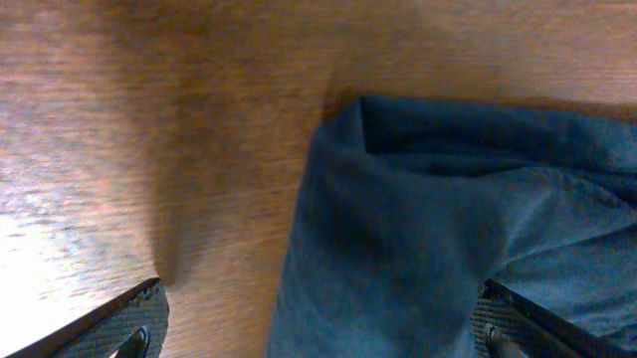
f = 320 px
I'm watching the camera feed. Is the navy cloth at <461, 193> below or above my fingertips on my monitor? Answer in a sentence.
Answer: The navy cloth at <461, 193> appears above the fingertips in the picture.
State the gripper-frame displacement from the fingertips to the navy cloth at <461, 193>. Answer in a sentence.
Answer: Your fingertips get to the navy cloth at <461, 193> if you move the hand 0.049 m right, 0.020 m up and 0.026 m forward.
